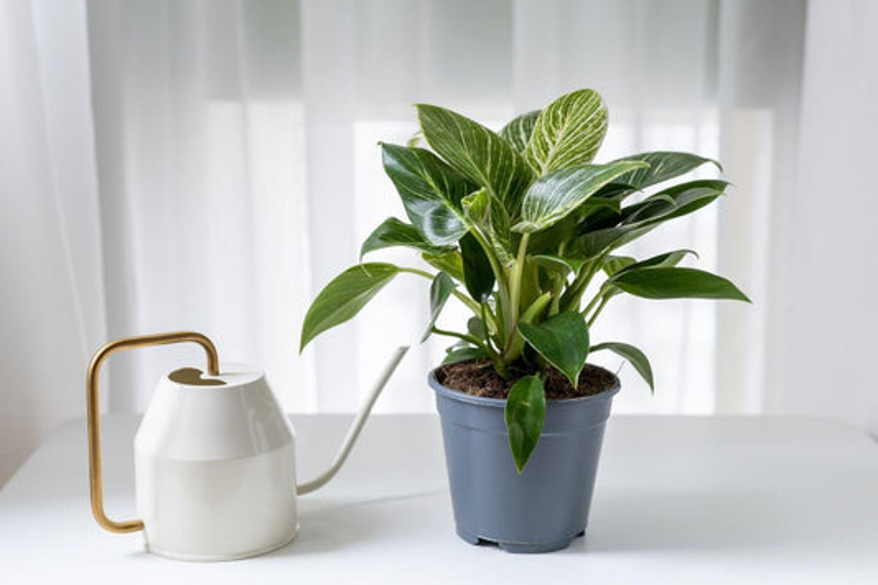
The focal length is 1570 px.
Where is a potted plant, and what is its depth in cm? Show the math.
Position in the image: (526, 297)
Opposite edges: (509, 547), (542, 109)
Apparent span = sqrt((542 - 509)**2 + (547 - 109)**2) = 439 px
True span ~ 32.7 cm
Depth = focal length * true span / apparent span = 1570 * 32.7 / 439 = 116.9 cm
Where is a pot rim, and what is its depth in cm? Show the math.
Position in the image: (503, 401)
Opposite edges: (427, 383), (618, 393)
Apparent span = sqrt((618 - 427)**2 + (393 - 383)**2) = 191 px
True span ~ 14.7 cm
Depth = focal length * true span / apparent span = 1570 * 14.7 / 191 = 120.8 cm
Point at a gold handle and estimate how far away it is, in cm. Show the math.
Position in the image: (96, 412)
Opposite edges: (94, 518), (157, 333)
Apparent span = sqrt((157 - 94)**2 + (518 - 333)**2) = 195 px
True span ~ 14.6 cm
Depth = focal length * true span / apparent span = 1570 * 14.6 / 195 = 117.5 cm
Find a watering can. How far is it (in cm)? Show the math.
Position in the image: (213, 457)
Opposite edges: (91, 444), (335, 473)
Apparent span = sqrt((335 - 91)**2 + (473 - 444)**2) = 246 px
True span ~ 18.2 cm
Depth = focal length * true span / apparent span = 1570 * 18.2 / 246 = 116.2 cm
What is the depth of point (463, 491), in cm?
120.1
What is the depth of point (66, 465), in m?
1.407
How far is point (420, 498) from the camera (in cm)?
131.1
